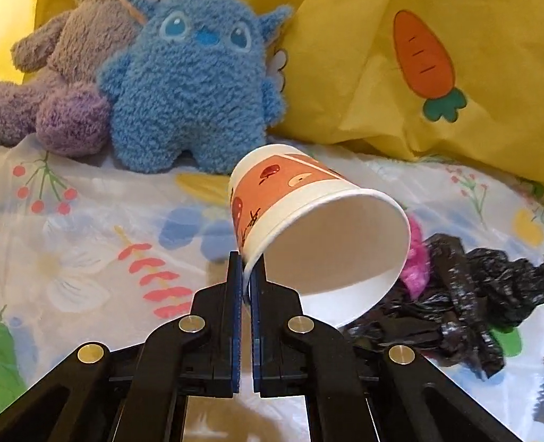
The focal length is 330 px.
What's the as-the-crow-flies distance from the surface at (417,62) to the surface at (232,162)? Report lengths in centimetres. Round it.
28
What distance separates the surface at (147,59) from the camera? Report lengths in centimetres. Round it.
26
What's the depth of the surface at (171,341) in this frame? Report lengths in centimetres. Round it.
7
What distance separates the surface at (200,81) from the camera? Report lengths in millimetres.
274
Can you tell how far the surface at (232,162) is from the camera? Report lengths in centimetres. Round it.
33
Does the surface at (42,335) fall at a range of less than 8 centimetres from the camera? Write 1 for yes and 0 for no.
0
